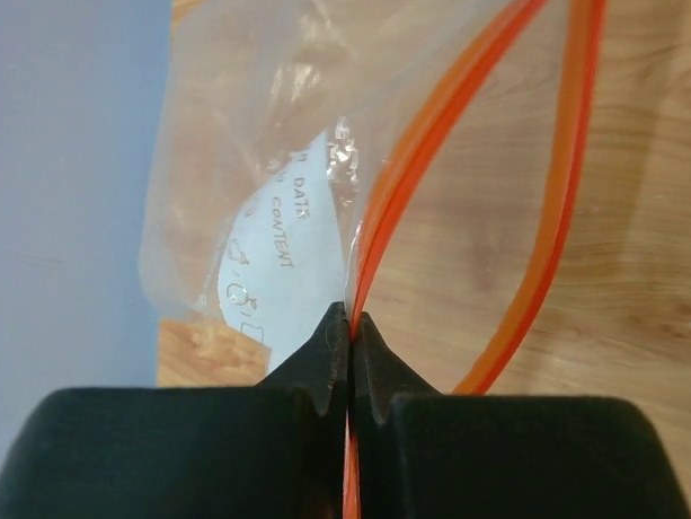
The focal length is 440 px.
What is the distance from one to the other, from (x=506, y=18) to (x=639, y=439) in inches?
9.51

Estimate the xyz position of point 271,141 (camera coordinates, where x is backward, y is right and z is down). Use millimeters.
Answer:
(-333, -56, -89)

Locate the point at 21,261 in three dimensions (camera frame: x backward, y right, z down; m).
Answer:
(-0.393, -0.288, 0.002)

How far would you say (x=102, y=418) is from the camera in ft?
0.109

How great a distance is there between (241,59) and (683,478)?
380mm

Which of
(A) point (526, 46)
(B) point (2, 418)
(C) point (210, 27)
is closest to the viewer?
(A) point (526, 46)

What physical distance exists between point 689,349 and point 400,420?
0.207 meters

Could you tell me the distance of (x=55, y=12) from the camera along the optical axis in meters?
0.383

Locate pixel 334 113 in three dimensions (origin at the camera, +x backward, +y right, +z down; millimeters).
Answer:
(-296, -7, -98)

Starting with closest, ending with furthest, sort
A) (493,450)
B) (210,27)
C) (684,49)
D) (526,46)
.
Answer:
(493,450) < (684,49) < (526,46) < (210,27)

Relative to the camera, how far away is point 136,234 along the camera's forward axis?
1.521ft

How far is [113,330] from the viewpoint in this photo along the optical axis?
1.521ft

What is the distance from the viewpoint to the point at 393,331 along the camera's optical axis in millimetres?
275

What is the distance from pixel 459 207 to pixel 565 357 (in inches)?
3.73

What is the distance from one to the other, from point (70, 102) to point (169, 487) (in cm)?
46.8

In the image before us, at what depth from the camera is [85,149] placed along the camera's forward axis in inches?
16.40

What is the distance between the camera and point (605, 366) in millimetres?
203

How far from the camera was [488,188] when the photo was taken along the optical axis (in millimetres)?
233

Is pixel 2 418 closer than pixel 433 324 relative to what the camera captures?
No

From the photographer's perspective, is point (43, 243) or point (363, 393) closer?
point (363, 393)

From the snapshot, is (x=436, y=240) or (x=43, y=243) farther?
(x=43, y=243)

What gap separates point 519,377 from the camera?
228mm

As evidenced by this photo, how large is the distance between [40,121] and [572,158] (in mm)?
422
